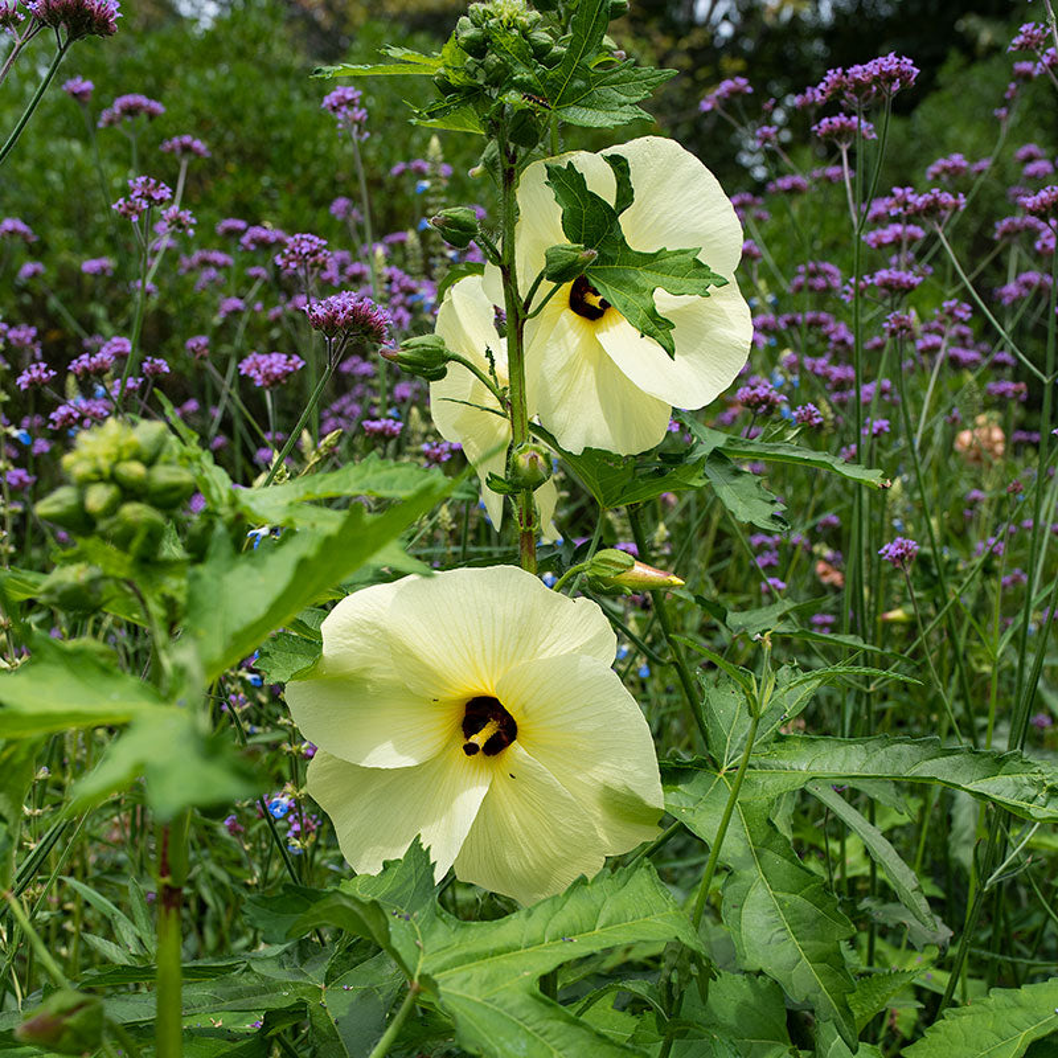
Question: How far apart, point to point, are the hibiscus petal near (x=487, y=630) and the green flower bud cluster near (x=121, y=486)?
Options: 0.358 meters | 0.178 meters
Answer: 0.178 meters

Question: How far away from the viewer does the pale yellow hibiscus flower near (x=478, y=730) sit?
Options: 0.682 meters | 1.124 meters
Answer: 0.682 meters

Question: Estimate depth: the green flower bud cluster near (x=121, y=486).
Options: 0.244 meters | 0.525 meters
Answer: 0.525 meters

